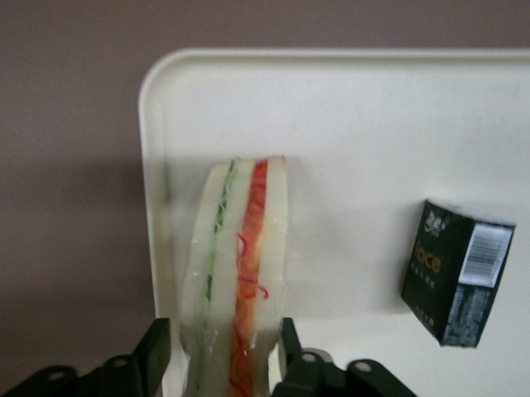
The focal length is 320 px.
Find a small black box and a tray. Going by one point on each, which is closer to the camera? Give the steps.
Small black box: at (455, 285), depth: about 17.7 cm
Tray: at (373, 124), depth: about 20.8 cm
Compare the depths: 17.7 < 20.8
Closer: small black box
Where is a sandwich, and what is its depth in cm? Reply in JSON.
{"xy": [240, 265], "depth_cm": 14.4}
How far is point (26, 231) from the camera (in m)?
0.219
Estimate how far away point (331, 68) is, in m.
0.201
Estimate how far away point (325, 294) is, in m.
0.230
